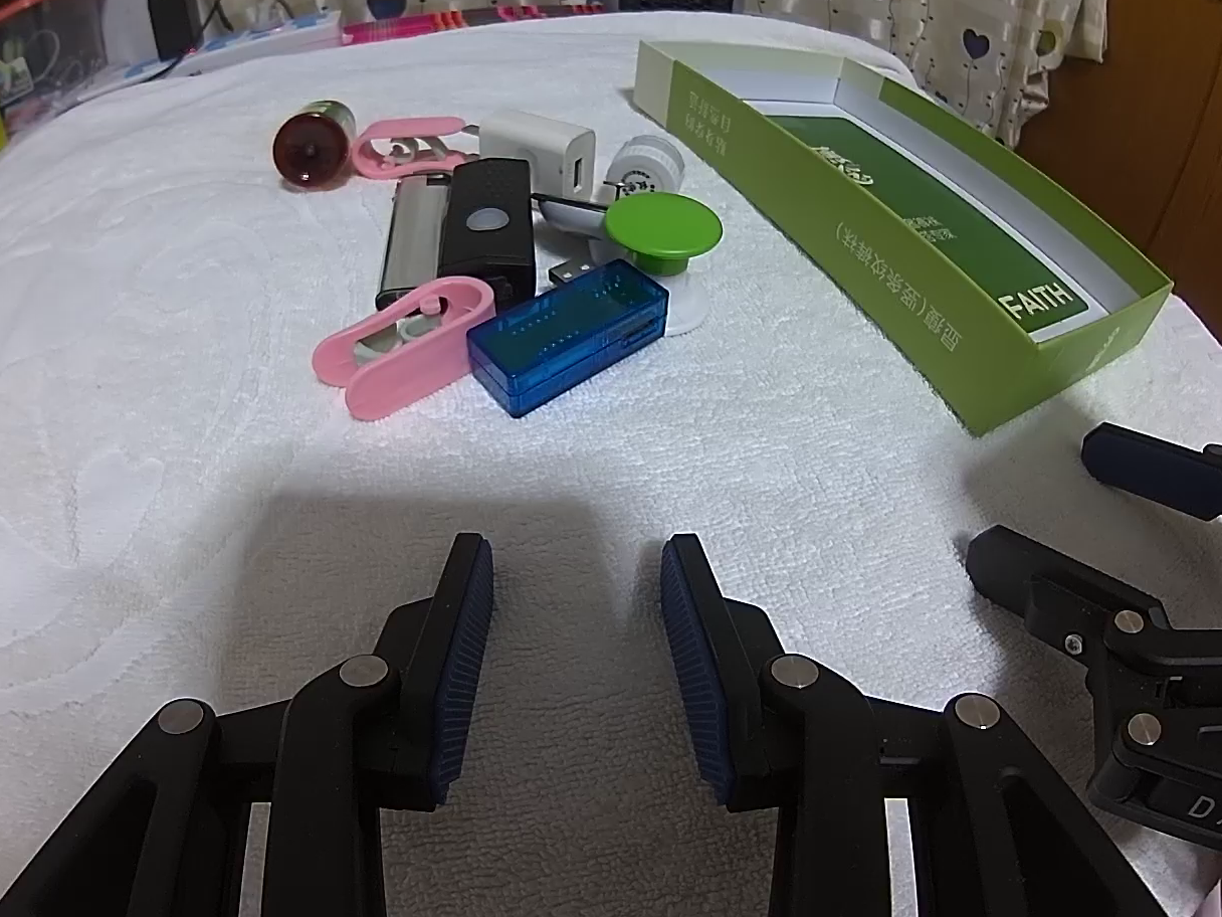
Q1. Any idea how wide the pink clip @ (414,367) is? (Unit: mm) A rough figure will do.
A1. 25 millimetres

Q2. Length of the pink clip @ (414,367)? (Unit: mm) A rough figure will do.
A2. 44 millimetres

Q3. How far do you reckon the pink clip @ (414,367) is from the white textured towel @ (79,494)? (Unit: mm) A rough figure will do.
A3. 102 millimetres

